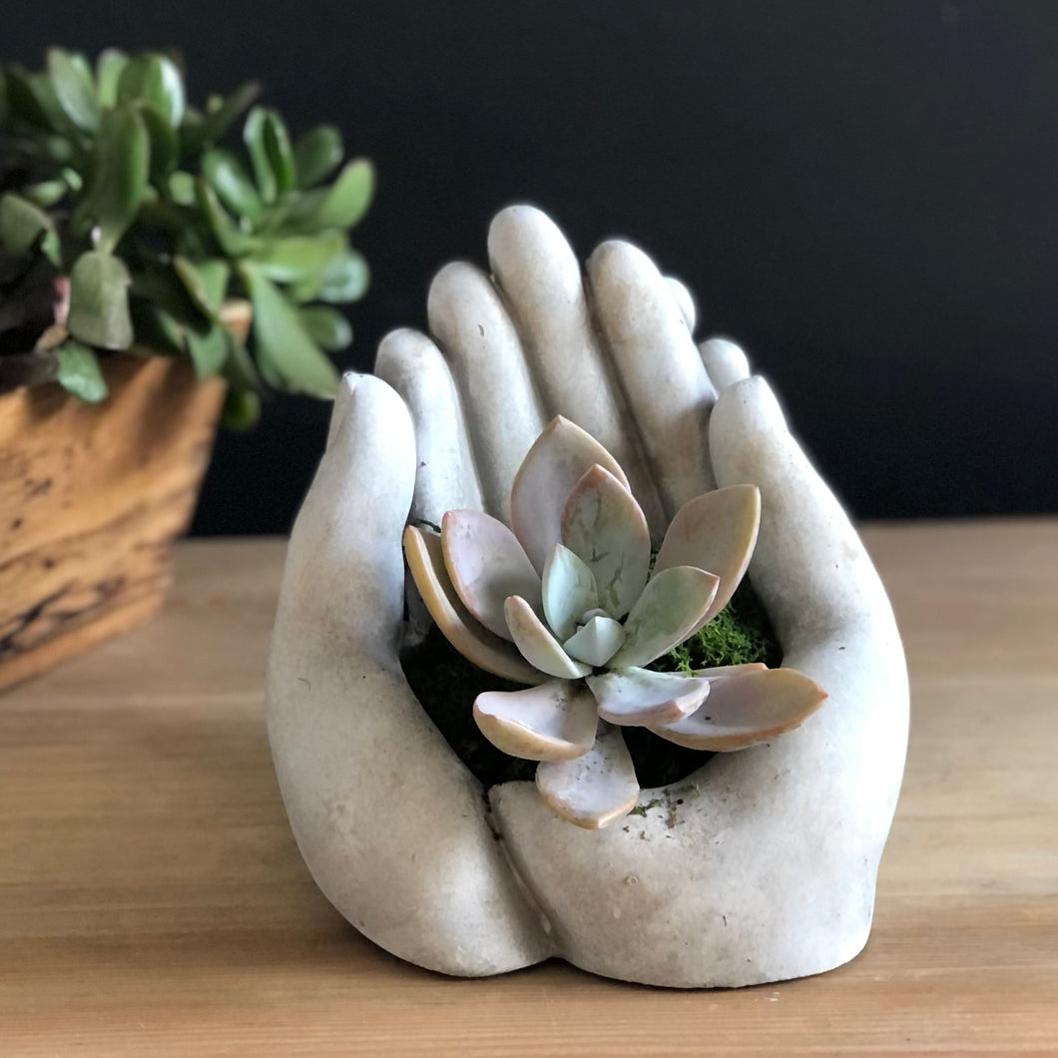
- How far into the scene is the succulent plant @ [598, 623], counting from the camera? In cm, please. Roughly is fine. Write numbers in words.
- thirty-nine centimetres
- Camera-to-green leaf @ [116, 177] range? In cm, please. Roughly is fine. Write numbers in words.
- fifty-one centimetres
- For the surface at [609, 15] and the thick succulent leaf @ [747, 711], which is farther from the camera?
- the surface at [609, 15]
- How much deeper does the surface at [728, 4] sit in the image than the surface at [685, 423]? In cm, please. Roughly is fine. Write numbers in words.
- twenty-five centimetres
- Does the surface at [473, 420] fall at a range of less than 30 centimetres from the camera? Reply YES or NO.
- NO
- So how far away from us is the stone hand planter @ [505, 846] in this picture? In cm, please. Roughly is fine. Write numbers in words.
- forty centimetres
